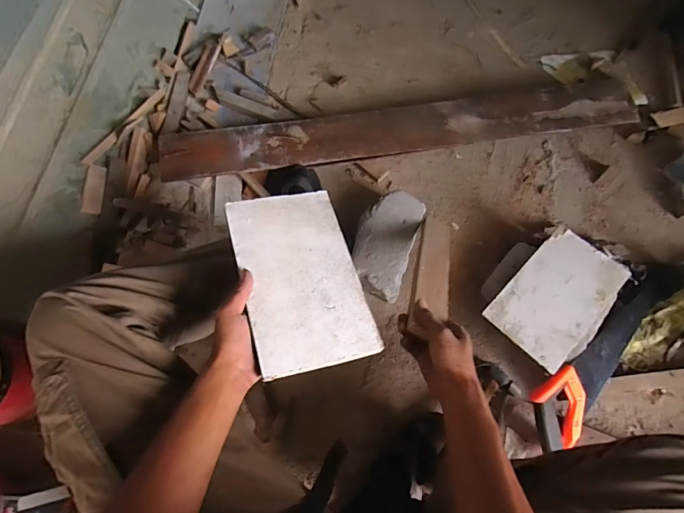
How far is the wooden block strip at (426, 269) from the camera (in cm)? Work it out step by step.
Endpoints: (440, 218), (423, 337)
True size ≈ 19.9 cm
Apparent size = √((440 - 423)² + (337 - 218)²) = 120 px
Focal length ≈ 390 px
Depth = focal length · true size / apparent size = 390 · 19.9 / 120 = 64.7 cm
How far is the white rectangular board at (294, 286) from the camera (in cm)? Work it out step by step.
Endpoints: (286, 195), (324, 368)
True size ≈ 23.1 cm
Apparent size = √((324 - 286)² + (368 - 195)²) = 177 px
Depth = focal length · true size / apparent size = 390 · 23.1 / 177 = 50.9 cm
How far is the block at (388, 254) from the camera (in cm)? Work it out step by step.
Endpoints: (404, 191), (370, 293)
True size ≈ 21.9 cm
Apparent size = √((404 - 370)² + (293 - 191)²) = 108 px
Depth = focal length · true size / apparent size = 390 · 21.9 / 108 = 79.1 cm
